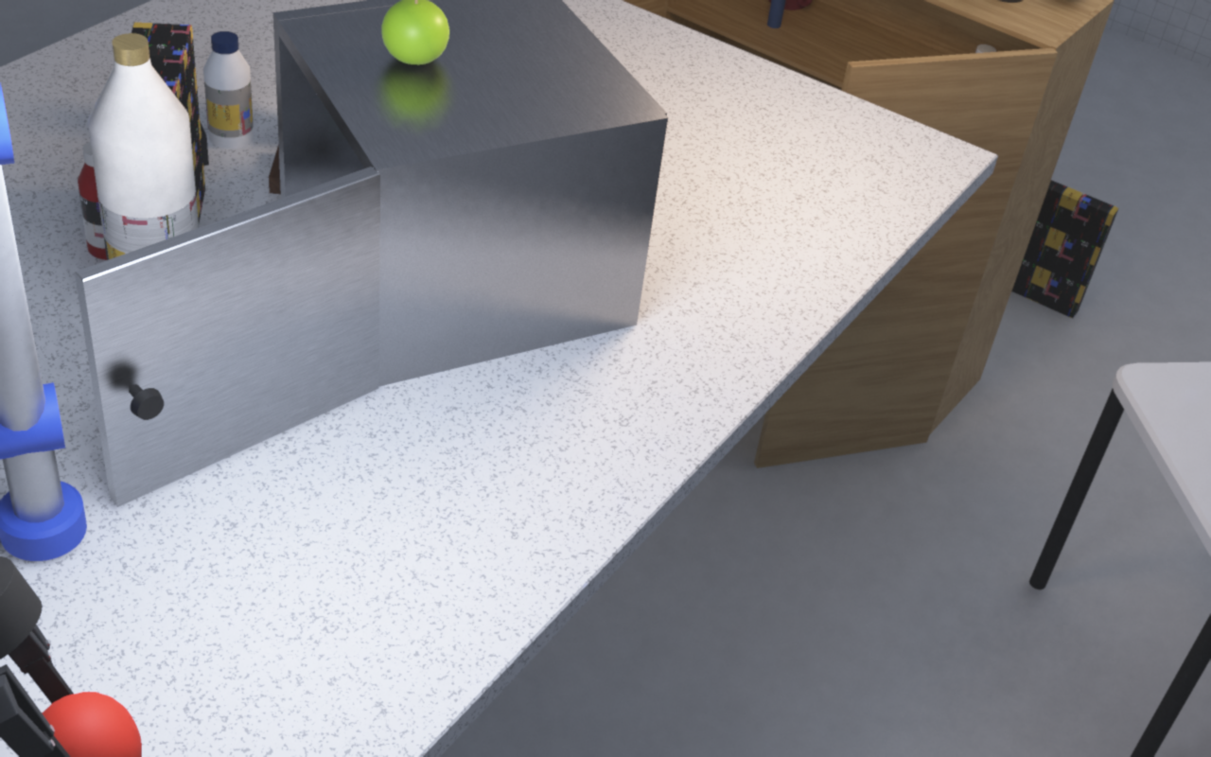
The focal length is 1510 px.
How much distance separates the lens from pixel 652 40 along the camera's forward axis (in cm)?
206.2

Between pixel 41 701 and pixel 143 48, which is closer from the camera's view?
pixel 41 701

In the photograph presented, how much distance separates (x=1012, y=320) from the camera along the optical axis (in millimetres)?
3040

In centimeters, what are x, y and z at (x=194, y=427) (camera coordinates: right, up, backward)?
(-36.1, -4.3, -132.7)

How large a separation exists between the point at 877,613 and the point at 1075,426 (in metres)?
0.660

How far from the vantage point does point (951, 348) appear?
2579mm

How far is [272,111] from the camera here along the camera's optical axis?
1829mm

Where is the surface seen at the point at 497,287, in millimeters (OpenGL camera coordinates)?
(-105, 88, -1463)

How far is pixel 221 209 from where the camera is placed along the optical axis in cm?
166.7

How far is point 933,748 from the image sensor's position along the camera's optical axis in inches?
87.54

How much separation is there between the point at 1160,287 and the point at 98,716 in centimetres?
269.4

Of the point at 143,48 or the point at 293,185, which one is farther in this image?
the point at 293,185

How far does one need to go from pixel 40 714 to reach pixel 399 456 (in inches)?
20.28

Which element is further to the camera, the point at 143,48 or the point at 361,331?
the point at 361,331

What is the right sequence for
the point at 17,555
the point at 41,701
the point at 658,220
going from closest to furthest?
the point at 41,701 < the point at 17,555 < the point at 658,220

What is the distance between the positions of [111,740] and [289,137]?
0.772 metres

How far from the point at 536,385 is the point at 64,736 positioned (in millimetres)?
640

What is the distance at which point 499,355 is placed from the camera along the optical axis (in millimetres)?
1524

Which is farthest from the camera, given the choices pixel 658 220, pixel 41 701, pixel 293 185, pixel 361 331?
pixel 658 220

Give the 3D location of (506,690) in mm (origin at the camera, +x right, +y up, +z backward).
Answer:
(-146, -459, -2223)

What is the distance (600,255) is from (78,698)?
69.6 centimetres

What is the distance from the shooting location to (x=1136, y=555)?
2571 mm

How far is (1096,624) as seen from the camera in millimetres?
2442
